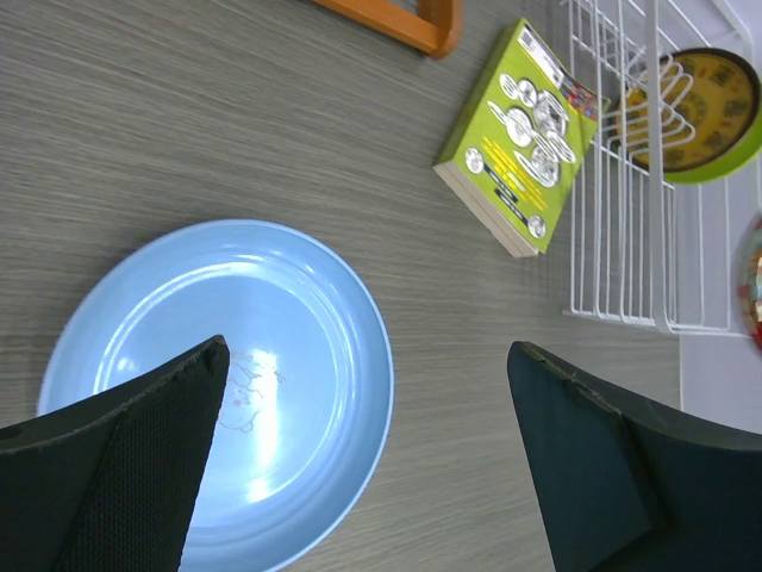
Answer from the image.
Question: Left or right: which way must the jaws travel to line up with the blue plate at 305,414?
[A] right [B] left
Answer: [B] left

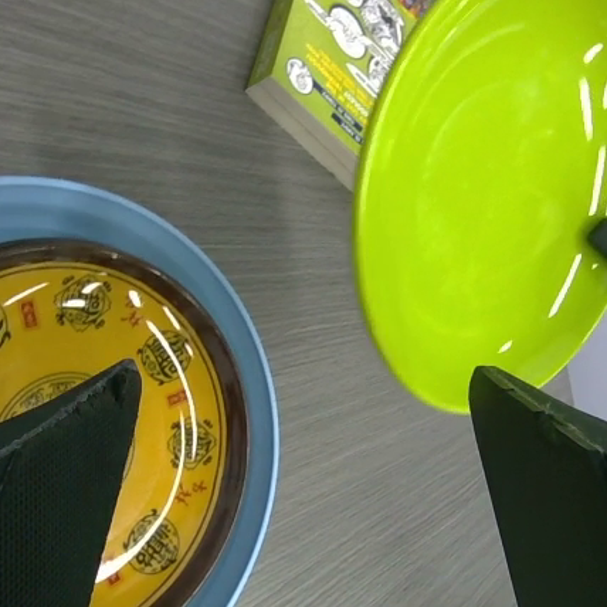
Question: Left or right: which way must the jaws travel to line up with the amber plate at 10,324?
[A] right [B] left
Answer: [B] left

